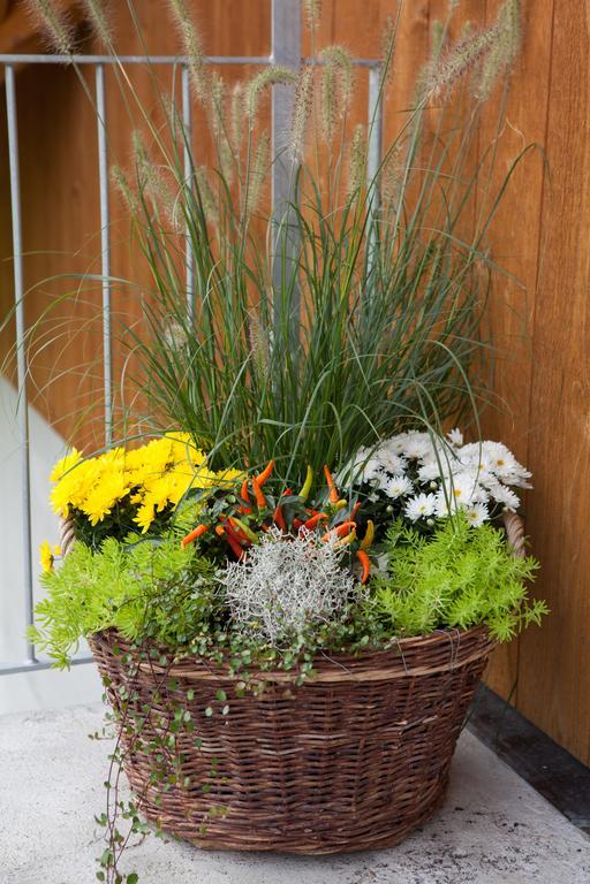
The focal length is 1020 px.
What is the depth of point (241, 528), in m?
1.489
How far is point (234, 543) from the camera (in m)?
1.483
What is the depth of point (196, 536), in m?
1.465
